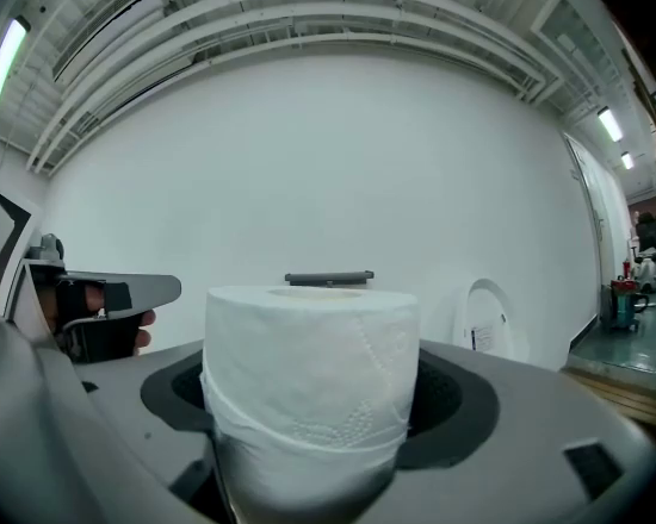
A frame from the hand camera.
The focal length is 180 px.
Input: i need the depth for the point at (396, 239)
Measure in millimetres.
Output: roughly 693 mm
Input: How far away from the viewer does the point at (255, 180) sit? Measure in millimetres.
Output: roughly 687 mm
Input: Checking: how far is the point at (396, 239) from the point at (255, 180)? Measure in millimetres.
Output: roughly 639 mm
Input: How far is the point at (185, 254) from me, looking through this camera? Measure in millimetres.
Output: roughly 646 mm
